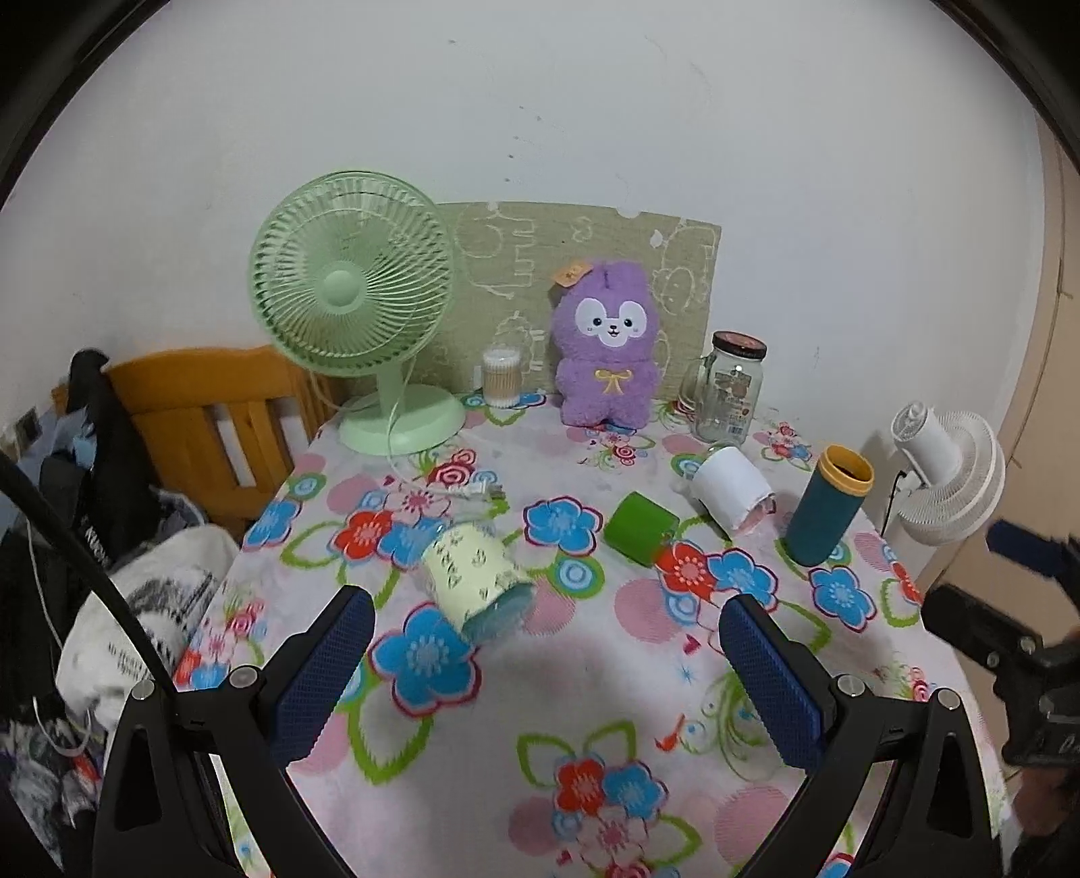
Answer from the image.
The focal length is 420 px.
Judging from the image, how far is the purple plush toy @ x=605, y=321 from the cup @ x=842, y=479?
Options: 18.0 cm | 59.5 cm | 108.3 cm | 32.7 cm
32.7 cm
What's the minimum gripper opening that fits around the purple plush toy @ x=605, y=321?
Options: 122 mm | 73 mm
122 mm
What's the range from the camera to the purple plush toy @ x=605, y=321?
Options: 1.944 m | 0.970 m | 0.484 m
0.484 m
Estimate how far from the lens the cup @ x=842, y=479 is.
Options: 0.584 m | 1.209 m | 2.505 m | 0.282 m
0.282 m
